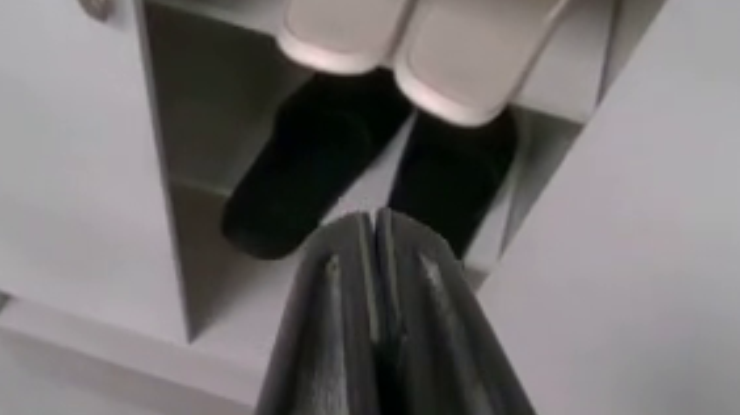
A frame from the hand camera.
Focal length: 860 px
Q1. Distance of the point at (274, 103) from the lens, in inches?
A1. About 32.9 inches from the camera.

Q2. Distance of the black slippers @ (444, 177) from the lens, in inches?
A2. About 29.0 inches from the camera.

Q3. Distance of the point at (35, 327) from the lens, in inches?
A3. About 43.1 inches from the camera.

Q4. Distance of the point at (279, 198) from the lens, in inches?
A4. About 30.1 inches from the camera.

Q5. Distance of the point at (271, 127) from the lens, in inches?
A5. About 32.4 inches from the camera.

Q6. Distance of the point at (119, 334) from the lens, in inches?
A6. About 42.7 inches from the camera.

